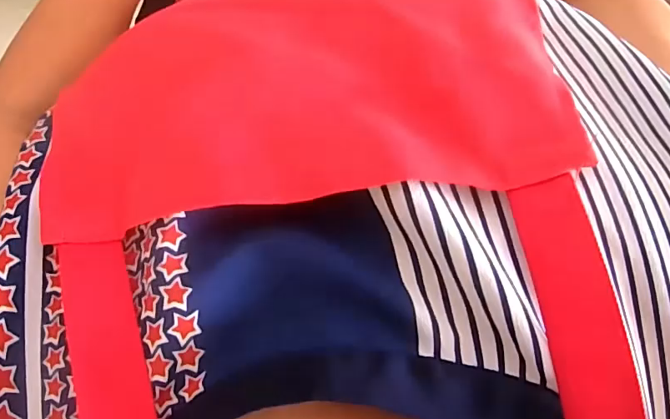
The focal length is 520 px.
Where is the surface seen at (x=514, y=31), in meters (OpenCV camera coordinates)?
(0.076, -0.068, 0.192)

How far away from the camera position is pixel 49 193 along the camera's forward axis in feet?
0.58

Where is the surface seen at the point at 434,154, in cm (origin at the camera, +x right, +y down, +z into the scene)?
(3.2, -1.6, 16.2)

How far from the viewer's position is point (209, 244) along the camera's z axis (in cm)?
15.9

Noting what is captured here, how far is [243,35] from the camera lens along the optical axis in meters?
0.20

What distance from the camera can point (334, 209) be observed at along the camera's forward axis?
6.39 inches

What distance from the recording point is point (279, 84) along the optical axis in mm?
183

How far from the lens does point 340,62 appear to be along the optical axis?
0.605 feet

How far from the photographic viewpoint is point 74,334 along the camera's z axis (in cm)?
14.4

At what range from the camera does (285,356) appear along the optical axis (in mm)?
140

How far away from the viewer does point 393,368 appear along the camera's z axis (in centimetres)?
13.4
